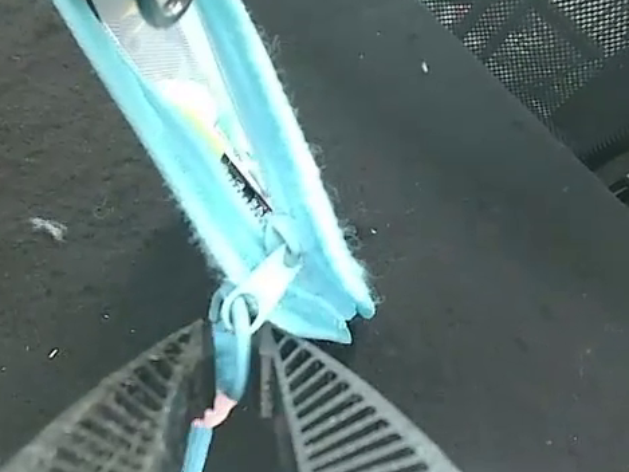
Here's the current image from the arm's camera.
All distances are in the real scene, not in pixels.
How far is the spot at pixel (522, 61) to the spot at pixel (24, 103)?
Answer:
Close to 392 mm.
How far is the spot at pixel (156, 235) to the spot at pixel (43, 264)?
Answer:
Close to 55 mm.
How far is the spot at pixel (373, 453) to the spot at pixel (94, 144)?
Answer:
Close to 262 mm.
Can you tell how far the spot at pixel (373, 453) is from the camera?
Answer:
Around 92 mm.
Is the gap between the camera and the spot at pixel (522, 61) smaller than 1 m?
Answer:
yes
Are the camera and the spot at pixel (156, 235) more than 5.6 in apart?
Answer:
yes
